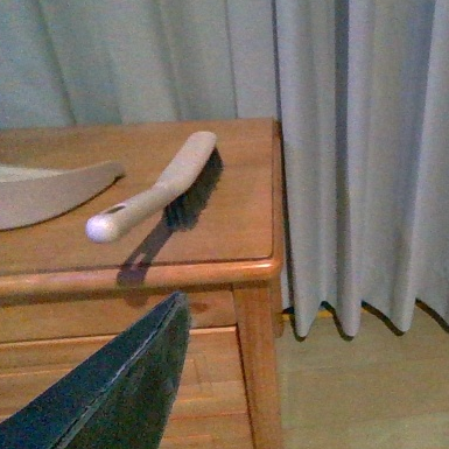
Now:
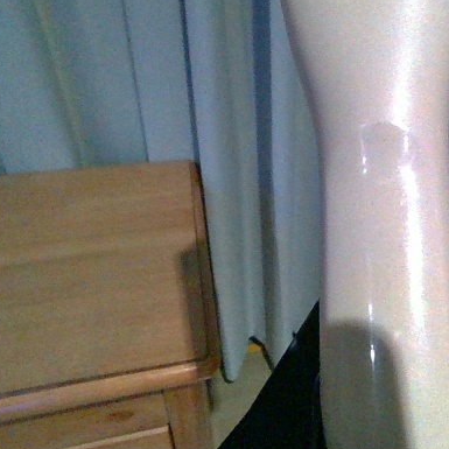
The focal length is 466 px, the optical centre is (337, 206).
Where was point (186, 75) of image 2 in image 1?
[273, 33]
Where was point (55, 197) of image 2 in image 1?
[157, 141]
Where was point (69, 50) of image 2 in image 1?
[176, 11]
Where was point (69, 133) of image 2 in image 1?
[172, 86]
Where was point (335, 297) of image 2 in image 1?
moved
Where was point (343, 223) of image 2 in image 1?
moved
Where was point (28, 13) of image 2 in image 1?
out of view
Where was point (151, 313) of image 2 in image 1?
[228, 224]
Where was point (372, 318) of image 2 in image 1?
out of view
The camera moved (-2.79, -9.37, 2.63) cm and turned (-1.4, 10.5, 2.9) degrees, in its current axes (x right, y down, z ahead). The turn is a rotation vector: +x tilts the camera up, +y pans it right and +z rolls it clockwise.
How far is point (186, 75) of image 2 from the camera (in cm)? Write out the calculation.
Same point in image 1: (273, 33)
Lens distortion: small
Without the rotation = (273, 33) rotated by (1.4, -10.5, -2.9) degrees = (172, 18)
Parallax in y = 18 - 75 = -57 px
Pixels from centre = 18 - 206 = -188 px
Depth = (focal length · move down - pixels from centre · move ahead) / parallax = (466 · (-9.37) - (-188) · 2.63) / (-57) = (-4366.42 - (-494.44)) / (-57) = -3871.98 / (-57) = 67.9 cm
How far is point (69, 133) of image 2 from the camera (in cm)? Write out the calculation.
Same point in image 1: (172, 86)
Lens distortion: small
Without the rotation = (172, 86) rotated by (1.4, -10.5, -2.9) degrees = (59, 74)
Parallax in y = 74 - 133 = -59 px
Pixels from centre = 74 - 206 = -132 px
Depth = (focal length · move down - pixels from centre · move ahead) / parallax = (466 · (-9.37) - (-132) · 2.63) / (-59) = (-4366.42 - (-347.16)) / (-59) = -4019.26 / (-59) = 68.1 cm
